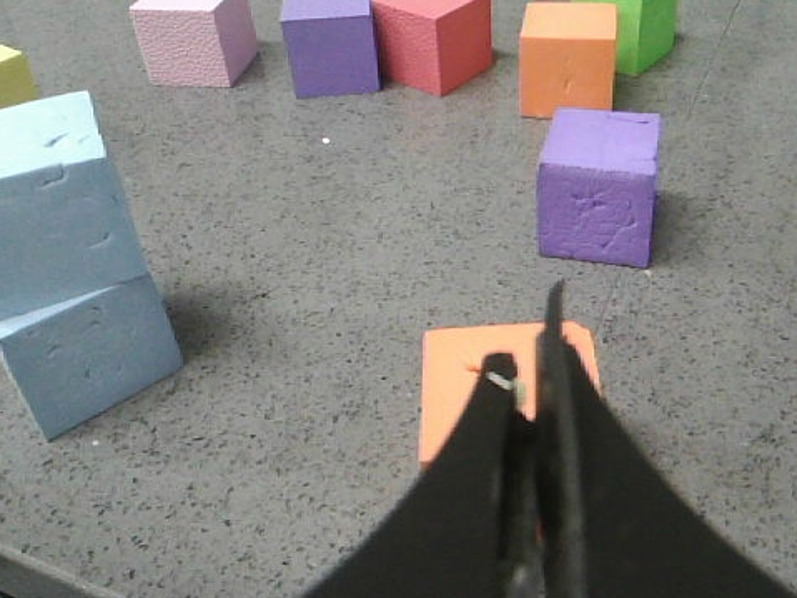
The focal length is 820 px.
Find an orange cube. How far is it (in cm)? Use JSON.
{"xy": [568, 35], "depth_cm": 52.5}
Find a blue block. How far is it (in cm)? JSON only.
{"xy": [80, 355], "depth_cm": 33.9}
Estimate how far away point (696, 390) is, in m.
0.361
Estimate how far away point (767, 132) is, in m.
0.540
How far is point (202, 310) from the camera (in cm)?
40.9
